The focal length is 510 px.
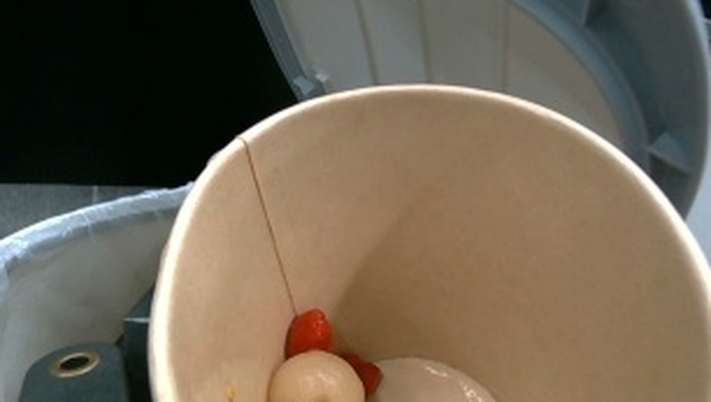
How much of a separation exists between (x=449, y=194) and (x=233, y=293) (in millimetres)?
53

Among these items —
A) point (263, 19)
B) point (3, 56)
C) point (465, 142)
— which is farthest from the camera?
point (3, 56)

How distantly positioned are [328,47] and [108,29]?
3.024ft

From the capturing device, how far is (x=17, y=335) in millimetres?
213

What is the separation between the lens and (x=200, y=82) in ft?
3.546

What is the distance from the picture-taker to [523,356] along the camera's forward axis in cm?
12.5

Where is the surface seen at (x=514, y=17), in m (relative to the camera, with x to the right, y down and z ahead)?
(0.041, -0.047, 0.131)

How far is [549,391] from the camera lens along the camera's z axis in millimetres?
113

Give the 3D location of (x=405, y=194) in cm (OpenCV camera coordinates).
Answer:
(1.2, -0.1, 11.8)

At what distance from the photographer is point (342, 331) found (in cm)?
15.5

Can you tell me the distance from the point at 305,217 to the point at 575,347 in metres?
0.061

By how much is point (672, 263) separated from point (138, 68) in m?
1.114

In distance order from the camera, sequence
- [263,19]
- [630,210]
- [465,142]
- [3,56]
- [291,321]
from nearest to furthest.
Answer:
[630,210] → [465,142] → [291,321] → [263,19] → [3,56]

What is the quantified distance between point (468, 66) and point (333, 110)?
8.4cm

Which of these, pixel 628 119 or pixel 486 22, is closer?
pixel 628 119

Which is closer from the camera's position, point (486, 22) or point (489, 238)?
point (489, 238)

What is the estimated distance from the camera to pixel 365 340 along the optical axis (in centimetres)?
16.1

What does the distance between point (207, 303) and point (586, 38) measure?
0.310 ft

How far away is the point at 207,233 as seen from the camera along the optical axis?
79 millimetres

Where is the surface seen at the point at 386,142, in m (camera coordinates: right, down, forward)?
(0.007, -0.012, 0.105)

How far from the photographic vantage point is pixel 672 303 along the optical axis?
0.238 ft

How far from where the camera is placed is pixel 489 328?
5.37 inches

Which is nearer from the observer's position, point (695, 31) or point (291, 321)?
point (695, 31)
